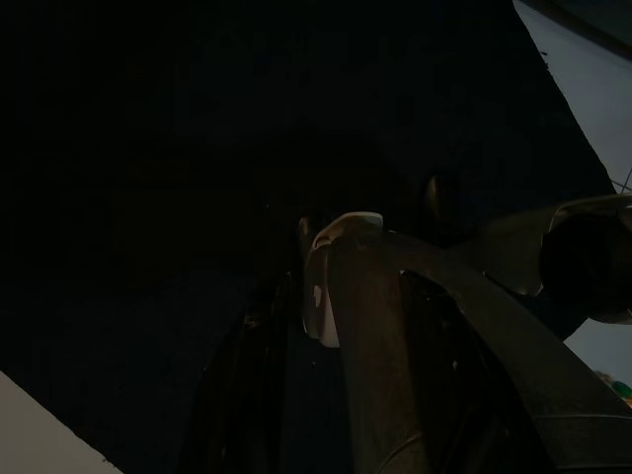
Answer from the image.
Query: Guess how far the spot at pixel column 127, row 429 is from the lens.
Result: 57 cm.
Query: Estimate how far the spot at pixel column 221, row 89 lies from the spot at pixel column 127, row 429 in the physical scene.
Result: 51 cm.
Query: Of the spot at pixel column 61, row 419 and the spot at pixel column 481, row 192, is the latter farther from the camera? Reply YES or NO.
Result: YES.
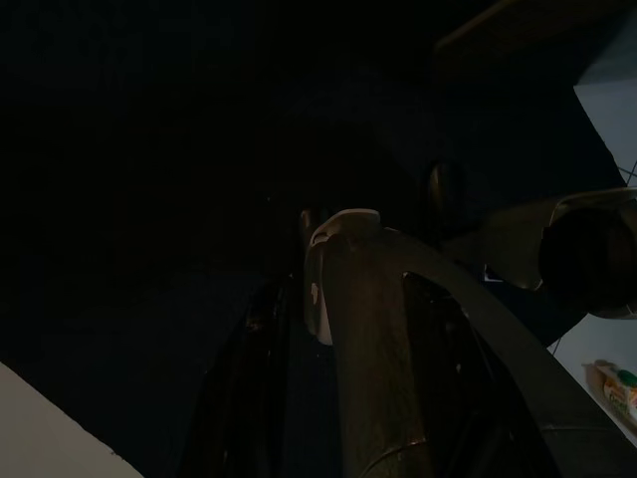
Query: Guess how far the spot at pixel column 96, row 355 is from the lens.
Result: 55 cm.
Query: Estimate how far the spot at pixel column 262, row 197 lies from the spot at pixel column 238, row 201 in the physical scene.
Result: 4 cm.
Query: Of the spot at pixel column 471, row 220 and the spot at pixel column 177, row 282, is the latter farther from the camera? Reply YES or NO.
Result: NO.
